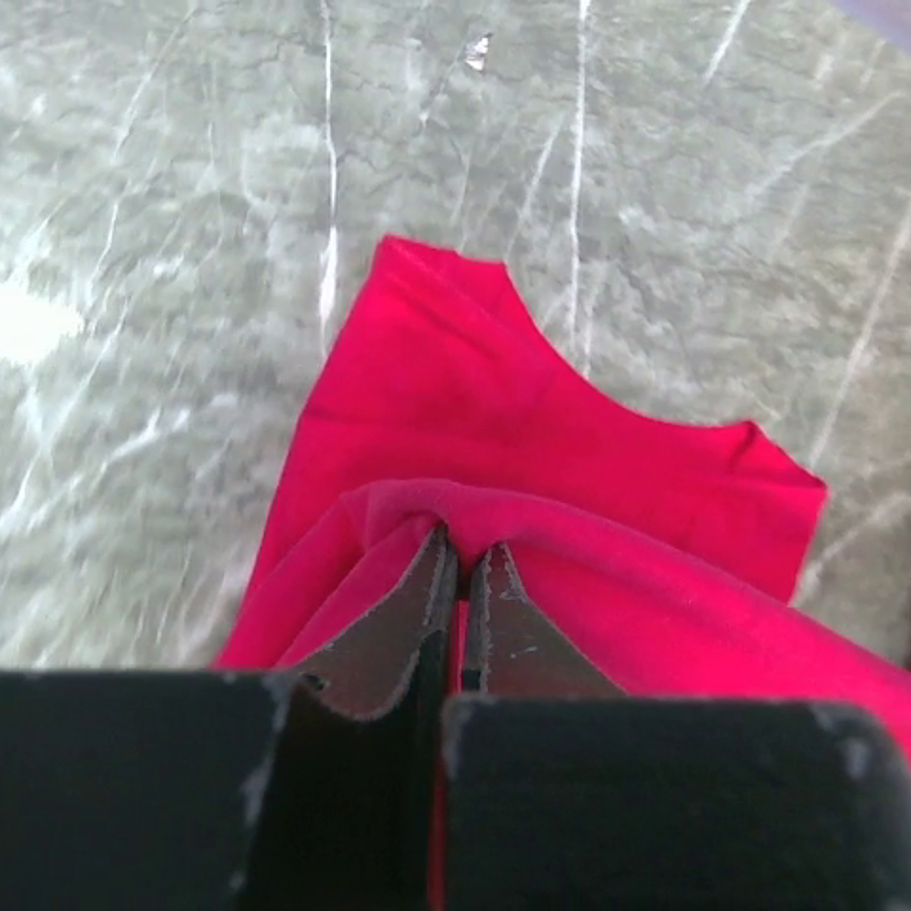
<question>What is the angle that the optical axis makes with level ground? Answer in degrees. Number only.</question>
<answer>65</answer>
